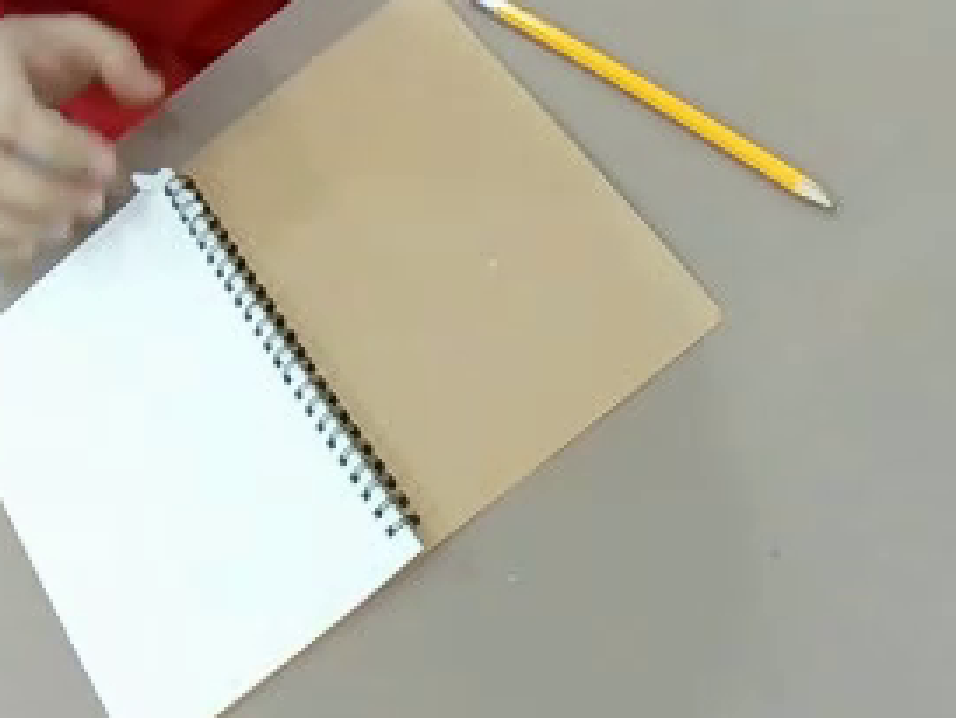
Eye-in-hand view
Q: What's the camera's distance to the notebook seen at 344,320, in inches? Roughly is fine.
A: 19 in
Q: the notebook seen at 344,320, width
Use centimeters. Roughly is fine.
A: 28 cm
